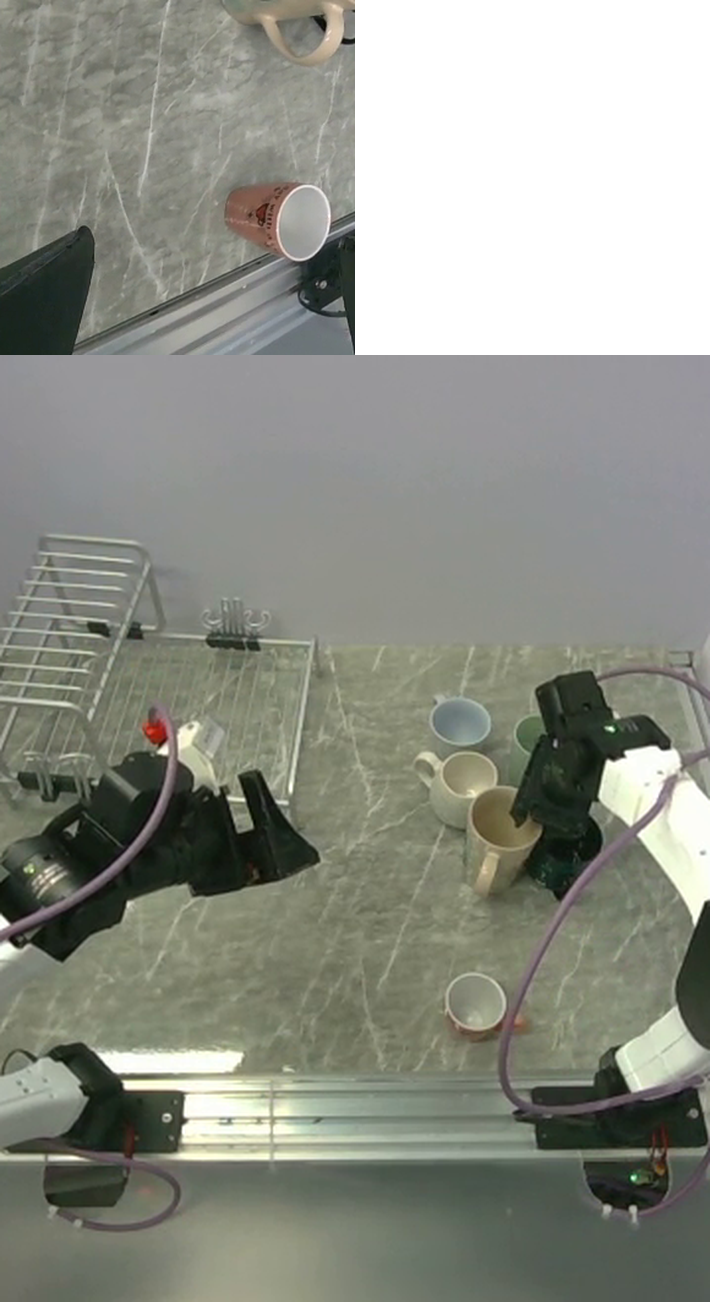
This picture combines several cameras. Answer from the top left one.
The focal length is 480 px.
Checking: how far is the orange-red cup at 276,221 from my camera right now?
~39.9 centimeters.
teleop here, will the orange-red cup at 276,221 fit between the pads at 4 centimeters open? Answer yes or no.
No.
